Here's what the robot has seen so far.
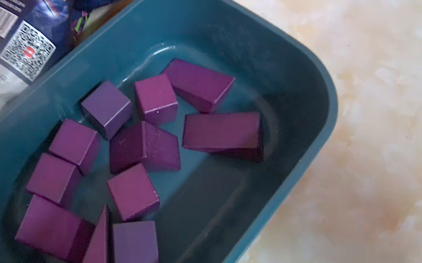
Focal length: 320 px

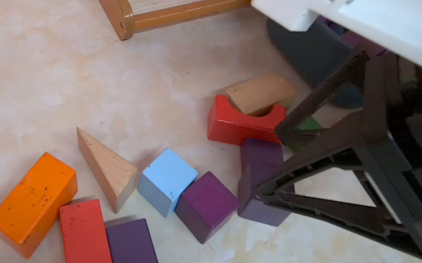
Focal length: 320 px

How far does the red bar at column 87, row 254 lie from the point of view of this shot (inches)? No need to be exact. Approximately 8 inches.
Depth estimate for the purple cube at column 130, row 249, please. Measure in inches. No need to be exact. I'd say 8 inches.
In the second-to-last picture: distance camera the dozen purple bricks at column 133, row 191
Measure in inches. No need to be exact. Roughly 9 inches.
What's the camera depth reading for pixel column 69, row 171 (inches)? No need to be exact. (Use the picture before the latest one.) I'd say 9 inches.
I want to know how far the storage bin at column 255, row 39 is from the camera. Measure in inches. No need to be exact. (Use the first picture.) Around 10 inches.
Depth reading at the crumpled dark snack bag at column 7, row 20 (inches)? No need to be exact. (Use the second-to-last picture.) Around 8 inches.
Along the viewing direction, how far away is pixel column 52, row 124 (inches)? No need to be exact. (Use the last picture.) It's 10 inches away.
